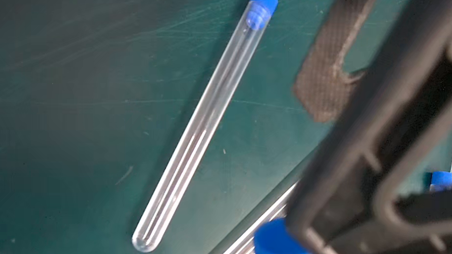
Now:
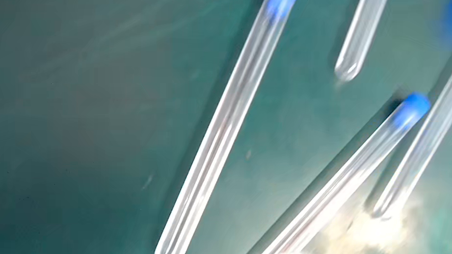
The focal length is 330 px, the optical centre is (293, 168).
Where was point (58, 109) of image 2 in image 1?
[44, 99]
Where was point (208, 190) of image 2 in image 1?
[185, 183]
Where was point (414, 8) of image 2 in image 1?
[381, 28]
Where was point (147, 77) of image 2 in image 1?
[132, 75]
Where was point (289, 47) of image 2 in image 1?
[266, 56]
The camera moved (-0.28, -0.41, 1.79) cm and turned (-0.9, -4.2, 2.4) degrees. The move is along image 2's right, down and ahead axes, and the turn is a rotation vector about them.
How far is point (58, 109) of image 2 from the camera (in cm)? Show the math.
Match in image 1: (44, 99)
Lens distortion: small
Corrected for the turn = (44, 99) rotated by (0.9, 4.2, -2.4) degrees = (77, 107)
Parallax in x = 77 - 58 = 19 px
Pixels from centre = 77 - 293 = -216 px
Depth = (focal length × move right - pixels from centre × move ahead) / parallax = (330 × (-0.28) - (-216) × 1.79) / 19 = (-92.4 - (-386.64)) / 19 = 294.24 / 19 = 15.5 cm
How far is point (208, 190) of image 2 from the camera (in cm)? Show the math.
Match in image 1: (185, 183)
Lens distortion: small
Corrected for the turn = (185, 183) rotated by (0.9, 4.2, -2.4) degrees = (212, 181)
Parallax in y = 181 - 190 = -9 px, too small to triangulate
Depth ≈ 17.9 cm
